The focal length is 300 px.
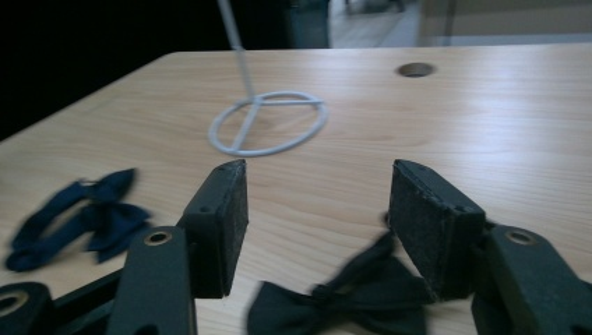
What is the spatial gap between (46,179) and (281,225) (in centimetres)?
30.6

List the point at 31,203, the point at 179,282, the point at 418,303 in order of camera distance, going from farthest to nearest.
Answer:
the point at 31,203 → the point at 418,303 → the point at 179,282

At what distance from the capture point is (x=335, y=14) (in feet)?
10.593

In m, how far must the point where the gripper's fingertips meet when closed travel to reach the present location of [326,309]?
0.092

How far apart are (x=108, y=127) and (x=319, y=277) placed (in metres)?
0.395

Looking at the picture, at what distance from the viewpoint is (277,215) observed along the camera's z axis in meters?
0.241

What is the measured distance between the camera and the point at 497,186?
22.4 cm

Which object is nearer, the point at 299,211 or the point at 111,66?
the point at 299,211

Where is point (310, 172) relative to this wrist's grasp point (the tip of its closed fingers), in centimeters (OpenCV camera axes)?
(0.5, -0.2, 16.3)

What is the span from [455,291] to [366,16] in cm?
333.8

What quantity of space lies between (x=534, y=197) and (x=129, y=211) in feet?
1.018

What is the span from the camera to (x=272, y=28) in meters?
1.467

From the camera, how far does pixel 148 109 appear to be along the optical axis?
459 mm

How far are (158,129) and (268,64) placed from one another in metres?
0.217

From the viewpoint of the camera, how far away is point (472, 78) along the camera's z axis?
35.3cm

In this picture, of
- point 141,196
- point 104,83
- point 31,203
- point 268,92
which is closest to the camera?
point 141,196

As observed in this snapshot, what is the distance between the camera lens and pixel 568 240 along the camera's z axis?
0.183 meters

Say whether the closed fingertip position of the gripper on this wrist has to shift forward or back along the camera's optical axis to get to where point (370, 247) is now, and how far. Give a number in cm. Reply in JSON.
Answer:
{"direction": "forward", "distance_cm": 8.5}

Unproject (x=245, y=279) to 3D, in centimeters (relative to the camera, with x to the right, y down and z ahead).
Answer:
(-3.3, 7.5, 20.1)

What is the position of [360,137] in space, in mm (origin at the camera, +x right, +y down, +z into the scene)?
(65, -29, 302)

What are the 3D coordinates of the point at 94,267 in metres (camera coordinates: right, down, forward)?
(-0.153, 0.076, 0.229)

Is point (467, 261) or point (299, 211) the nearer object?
point (467, 261)

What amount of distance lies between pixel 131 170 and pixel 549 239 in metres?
0.357

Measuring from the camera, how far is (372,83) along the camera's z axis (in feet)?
1.287

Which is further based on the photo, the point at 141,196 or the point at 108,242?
the point at 141,196

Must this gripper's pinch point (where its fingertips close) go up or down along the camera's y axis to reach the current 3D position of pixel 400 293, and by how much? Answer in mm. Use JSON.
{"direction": "down", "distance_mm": 64}

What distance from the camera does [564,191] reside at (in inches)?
8.26
